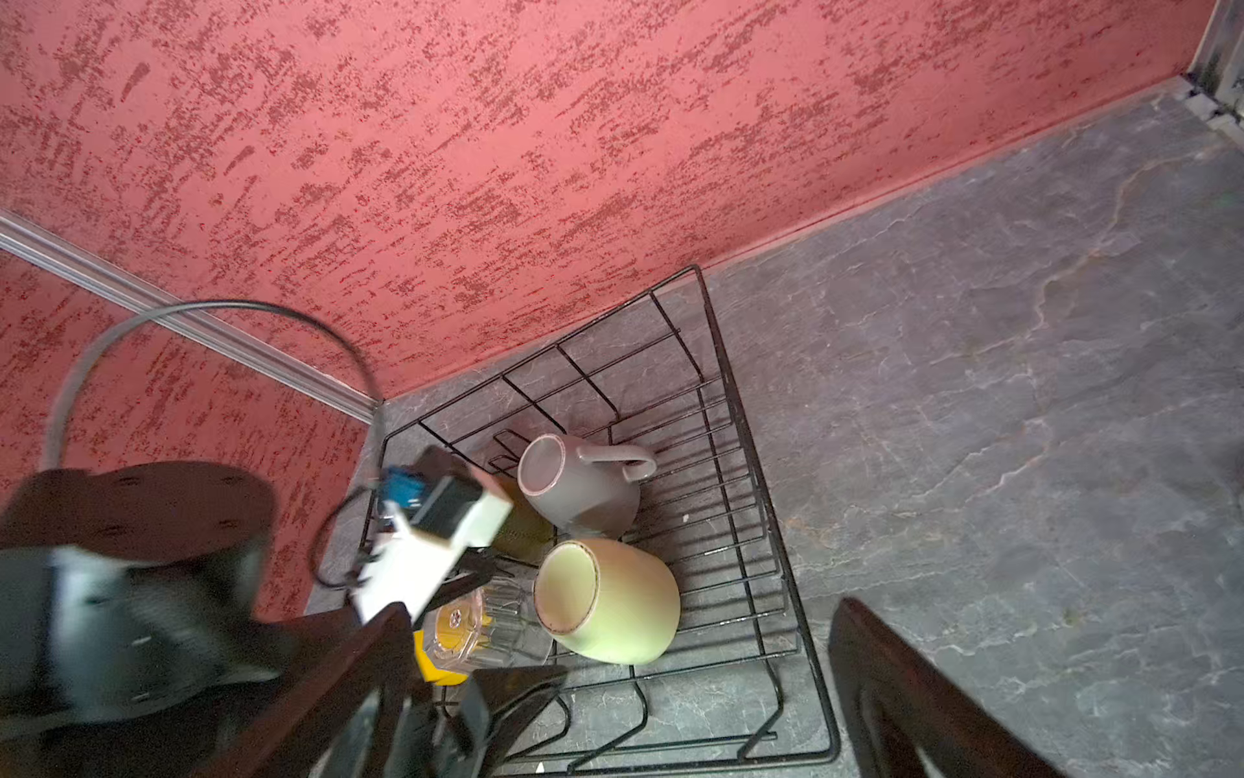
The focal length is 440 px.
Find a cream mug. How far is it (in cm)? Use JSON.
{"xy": [613, 599], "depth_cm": 29.8}
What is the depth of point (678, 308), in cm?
55.2
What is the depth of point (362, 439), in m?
0.903
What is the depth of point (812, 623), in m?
0.330
